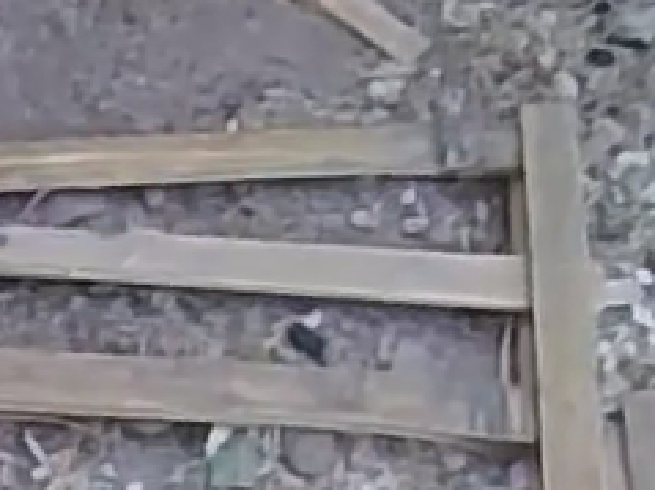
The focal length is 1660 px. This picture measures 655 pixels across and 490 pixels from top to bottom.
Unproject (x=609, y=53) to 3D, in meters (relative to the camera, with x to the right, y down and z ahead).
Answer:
(0.106, -0.073, 0.652)

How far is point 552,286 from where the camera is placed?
1.830ft

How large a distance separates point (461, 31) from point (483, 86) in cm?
3.1

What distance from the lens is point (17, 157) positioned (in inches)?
22.82

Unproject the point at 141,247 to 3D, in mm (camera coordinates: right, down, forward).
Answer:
(-62, 1, 558)

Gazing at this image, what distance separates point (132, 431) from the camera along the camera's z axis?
53.1 centimetres

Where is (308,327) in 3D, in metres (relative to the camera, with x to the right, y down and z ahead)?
(-0.007, 0.028, 0.566)

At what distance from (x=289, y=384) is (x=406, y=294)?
0.057 meters

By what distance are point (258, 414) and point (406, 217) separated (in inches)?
4.33

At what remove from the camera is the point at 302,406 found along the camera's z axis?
52.4 cm

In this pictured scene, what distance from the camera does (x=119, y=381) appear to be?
20.48 inches

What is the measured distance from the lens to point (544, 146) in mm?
587

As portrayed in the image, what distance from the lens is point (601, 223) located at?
605 mm

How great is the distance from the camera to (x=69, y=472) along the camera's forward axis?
20.70 inches

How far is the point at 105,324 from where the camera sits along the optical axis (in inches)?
22.25
